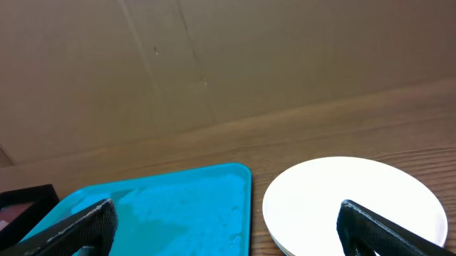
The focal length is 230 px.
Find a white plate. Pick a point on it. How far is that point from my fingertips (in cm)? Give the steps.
Where the fingertips would meet: pixel (225, 211), depth ≈ 9.5 cm
White plate: pixel (308, 191), depth ≈ 32.6 cm
Forward = object depth - fingertip depth = 32.6 - 9.5 = 23.1 cm
Right of the fingertips ≈ 11.7 cm
Down from the fingertips ≈ 5.7 cm
Total distance = sqrt(forward^2 + right^2 + down^2) = sqrt(23.1^2 + 11.7^2 + 5.7^2) = 26.5 cm
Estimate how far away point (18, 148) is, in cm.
83.6
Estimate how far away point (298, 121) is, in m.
0.54
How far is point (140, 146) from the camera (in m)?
0.68
